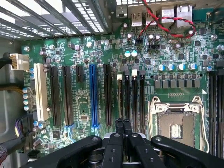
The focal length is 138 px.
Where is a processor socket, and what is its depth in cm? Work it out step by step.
Position in the image: (175, 126)
Opposite edges: (148, 123), (204, 123)
Span in the image = 204 - 148 = 56 px
Real span ≈ 7.3 cm
Depth = focal length × real span / span in the image = 138 × 7.3 / 56 = 18.0 cm
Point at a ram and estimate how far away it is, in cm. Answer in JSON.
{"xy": [119, 101], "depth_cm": 19.2}
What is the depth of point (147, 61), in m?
0.19
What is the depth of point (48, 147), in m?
0.22
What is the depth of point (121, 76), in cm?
17.9
